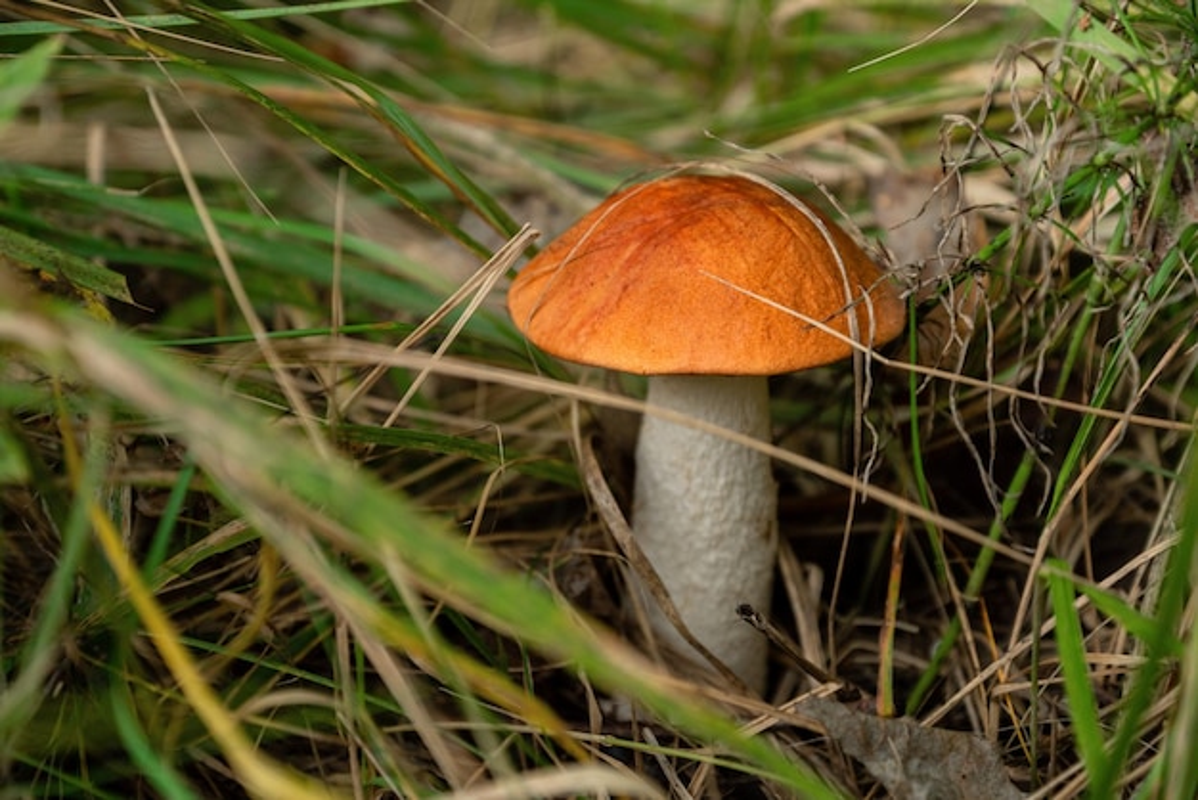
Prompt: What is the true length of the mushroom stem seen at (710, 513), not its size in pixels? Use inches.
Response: Approximately 2.8 inches

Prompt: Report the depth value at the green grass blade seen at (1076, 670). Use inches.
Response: Approximately 10.0 inches

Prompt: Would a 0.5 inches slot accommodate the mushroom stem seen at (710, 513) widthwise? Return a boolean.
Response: False

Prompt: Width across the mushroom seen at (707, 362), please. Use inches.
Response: Approximately 2.9 inches

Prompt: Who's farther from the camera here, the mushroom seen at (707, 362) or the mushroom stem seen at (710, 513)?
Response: The mushroom stem

